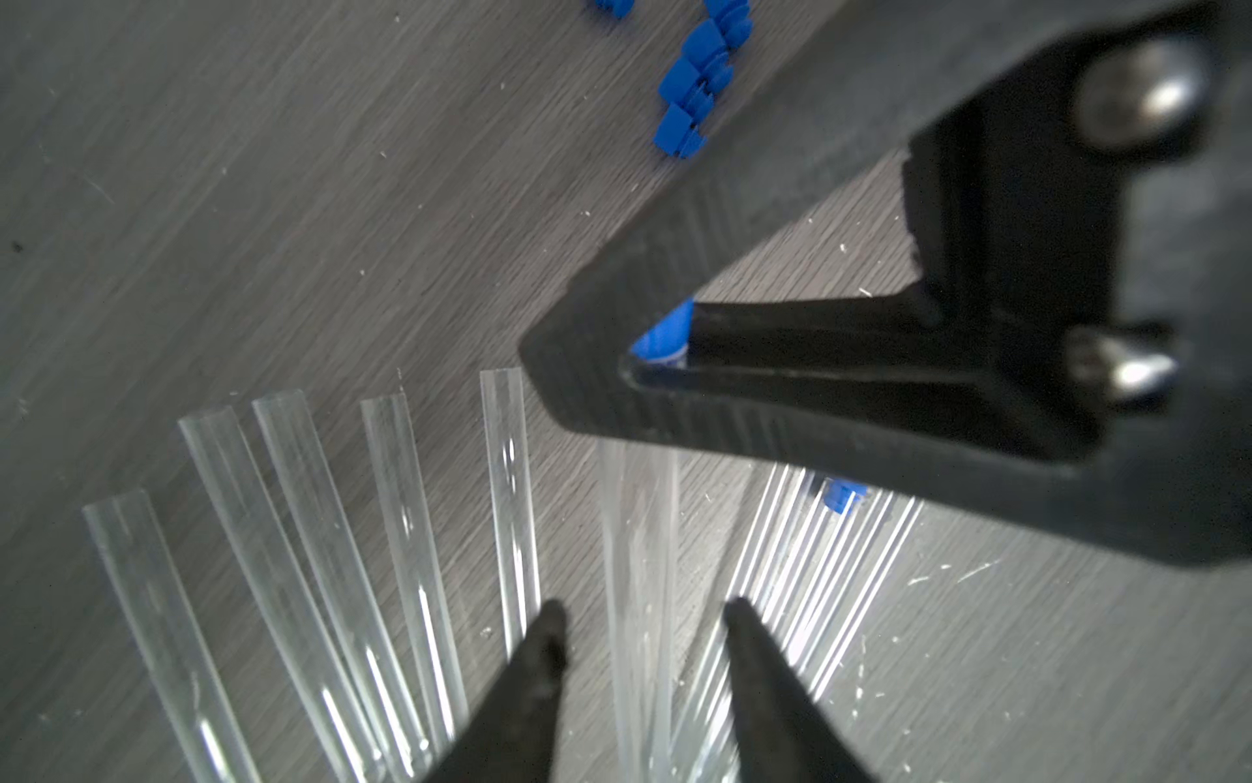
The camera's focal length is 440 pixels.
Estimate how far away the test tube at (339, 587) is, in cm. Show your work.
Real span ≈ 1.9 cm
Opposite edges: (321, 594), (368, 577)
Span in the image = √((368 - 321)² + (594 - 577)²) = 50 px
Distance = focal length · real span / span in the image = 440 · 1.9 / 50 = 16.7 cm
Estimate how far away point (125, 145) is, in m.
0.167
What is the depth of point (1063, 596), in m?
0.195
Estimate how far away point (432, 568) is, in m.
0.176
